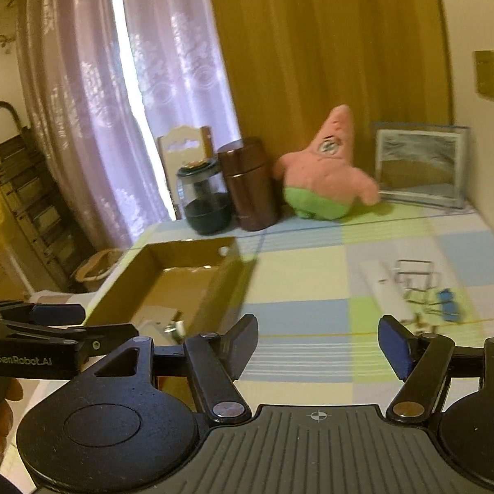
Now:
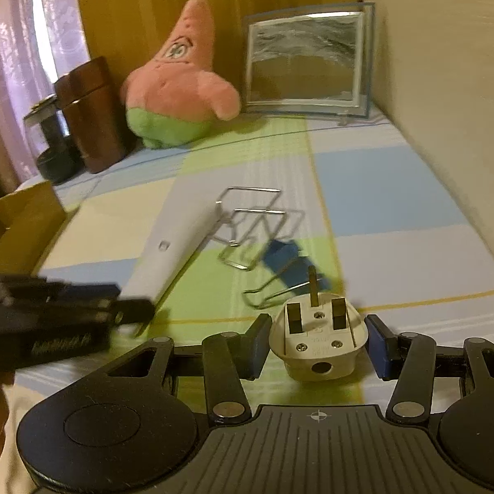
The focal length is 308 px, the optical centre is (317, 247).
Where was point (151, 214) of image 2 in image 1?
[339, 270]
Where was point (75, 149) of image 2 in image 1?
[229, 209]
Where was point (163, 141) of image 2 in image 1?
[318, 214]
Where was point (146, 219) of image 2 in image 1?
[338, 274]
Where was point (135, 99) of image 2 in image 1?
[302, 182]
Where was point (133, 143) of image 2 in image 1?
[282, 210]
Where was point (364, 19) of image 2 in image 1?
[462, 139]
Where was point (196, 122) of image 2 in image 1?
[347, 205]
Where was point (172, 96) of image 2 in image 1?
[334, 185]
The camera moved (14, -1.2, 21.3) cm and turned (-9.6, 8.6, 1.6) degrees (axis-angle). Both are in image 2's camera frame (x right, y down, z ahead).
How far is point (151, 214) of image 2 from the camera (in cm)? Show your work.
Same point in image 1: (339, 270)
Lens distortion: too large to triangulate
Estimated depth ~ 29.6 cm
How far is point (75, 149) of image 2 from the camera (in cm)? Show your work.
Same point in image 1: (229, 209)
Lens distortion: too large to triangulate
Estimated depth ~ 42.2 cm
